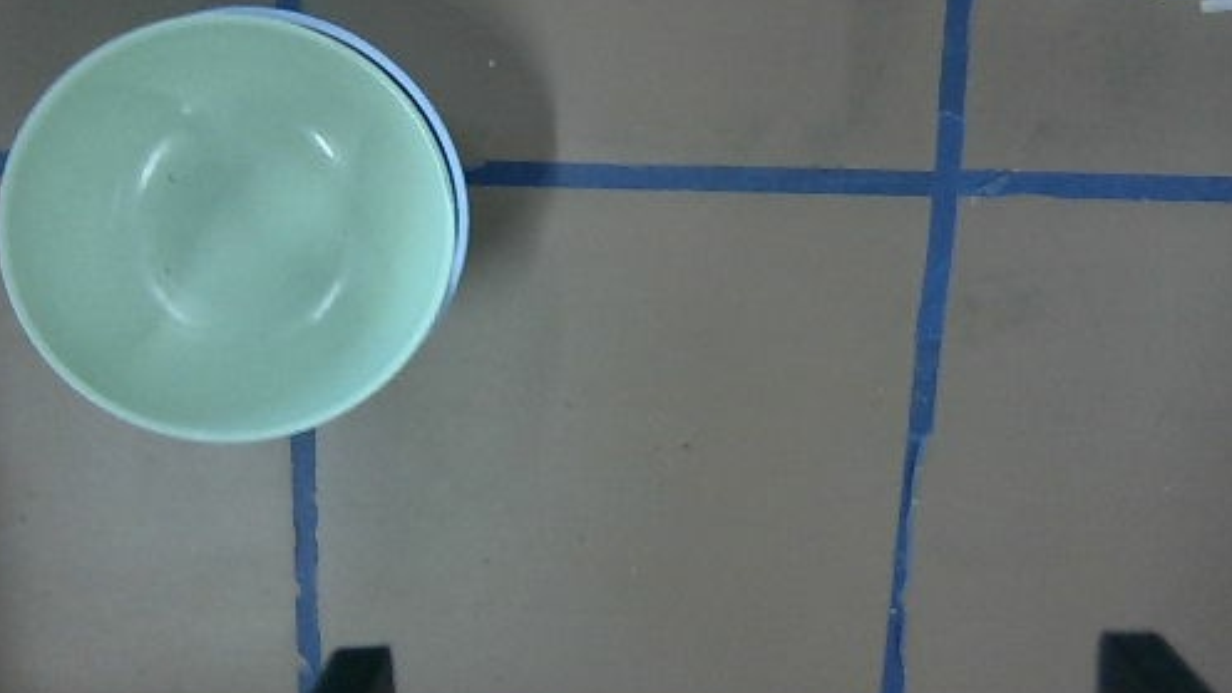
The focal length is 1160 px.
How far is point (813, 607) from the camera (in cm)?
48.0
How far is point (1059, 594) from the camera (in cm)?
47.9
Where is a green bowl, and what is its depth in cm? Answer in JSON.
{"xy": [232, 229], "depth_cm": 42.5}
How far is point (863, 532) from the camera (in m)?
0.473
